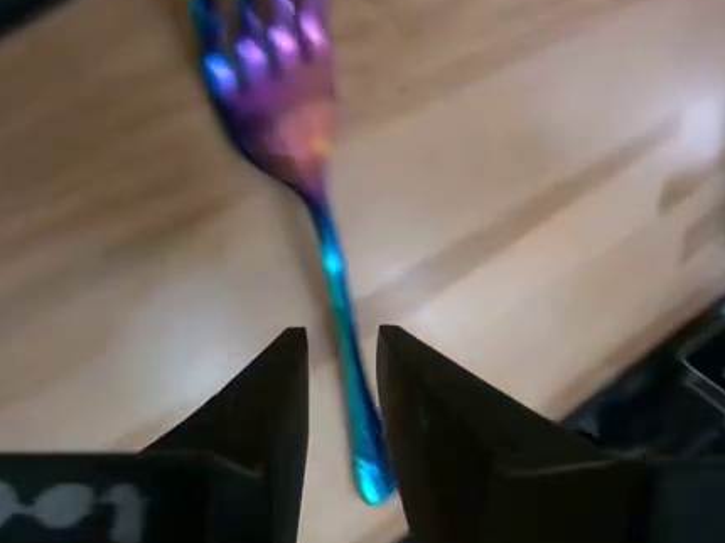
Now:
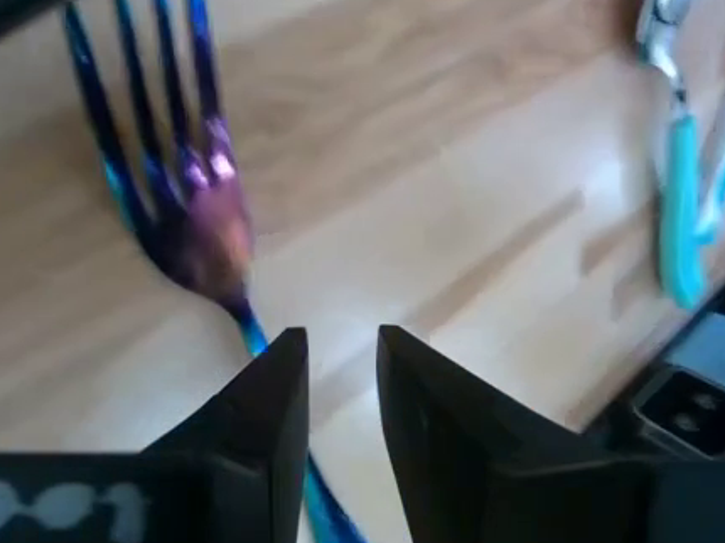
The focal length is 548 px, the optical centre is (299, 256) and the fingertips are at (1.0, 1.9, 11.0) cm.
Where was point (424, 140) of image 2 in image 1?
[525, 35]
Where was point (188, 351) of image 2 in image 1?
[261, 237]
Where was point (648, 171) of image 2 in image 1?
out of view
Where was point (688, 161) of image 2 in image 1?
out of view
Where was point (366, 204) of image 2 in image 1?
[455, 102]
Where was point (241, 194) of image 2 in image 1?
[333, 71]
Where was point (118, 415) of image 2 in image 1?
[181, 302]
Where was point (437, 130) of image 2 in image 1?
[542, 25]
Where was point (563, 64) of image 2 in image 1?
out of view
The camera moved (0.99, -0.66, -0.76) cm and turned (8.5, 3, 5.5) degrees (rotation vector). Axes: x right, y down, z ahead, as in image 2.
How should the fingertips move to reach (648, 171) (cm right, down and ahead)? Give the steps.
In image 1: out of view, so can't triangulate
Depth: about 22.5 cm
Right of the camera: about 14.5 cm
Down from the camera: about -3.6 cm
Offset = (right, down, depth) - fingertips = (14.5, -3.6, 22.5) - (1.0, 1.9, 11.0) = (13.5, -5.5, 11.5) cm
If I closed now, would that point be between the fingertips? no
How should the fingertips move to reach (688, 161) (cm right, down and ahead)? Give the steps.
In image 1: out of view, so can't triangulate
Depth: about 22.1 cm
Right of the camera: about 15.9 cm
Down from the camera: about -3.9 cm
Offset = (right, down, depth) - fingertips = (15.9, -3.9, 22.1) - (1.0, 1.9, 11.0) = (14.9, -5.8, 11.1) cm
If I closed now, would that point be between the fingertips? no
